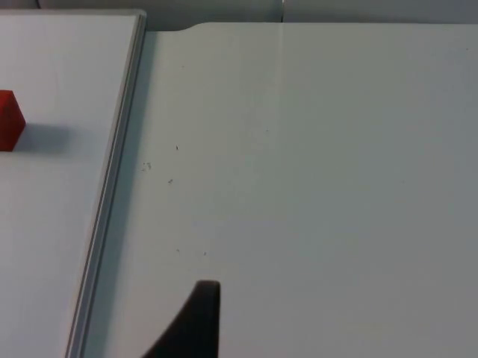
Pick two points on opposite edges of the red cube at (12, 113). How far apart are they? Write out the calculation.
True span: about 6.4 cm
Endpoints: (12, 92), (12, 150)
Span in the image = 150 - 92 = 58 px
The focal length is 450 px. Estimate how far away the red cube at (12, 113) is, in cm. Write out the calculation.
Depth = focal length * true span / span in the image = 450 * 6.4 / 58 = 49.7 cm
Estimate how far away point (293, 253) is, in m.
0.443
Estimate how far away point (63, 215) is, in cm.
46.4
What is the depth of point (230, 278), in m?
0.425
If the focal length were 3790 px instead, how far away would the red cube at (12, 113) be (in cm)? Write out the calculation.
Depth = focal length * true span / span in the image = 3790 * 6.4 / 58 = 418.2 cm
